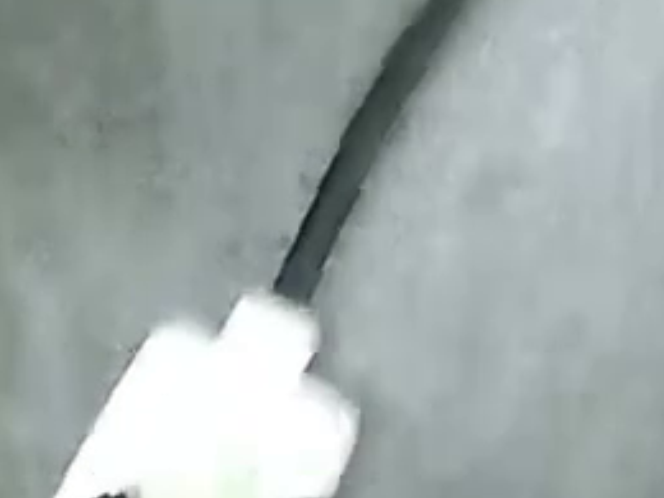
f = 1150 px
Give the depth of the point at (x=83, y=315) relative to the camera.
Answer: 14.7 centimetres
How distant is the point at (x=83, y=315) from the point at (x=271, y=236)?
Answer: 2.7 centimetres
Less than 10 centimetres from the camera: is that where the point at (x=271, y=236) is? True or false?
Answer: False
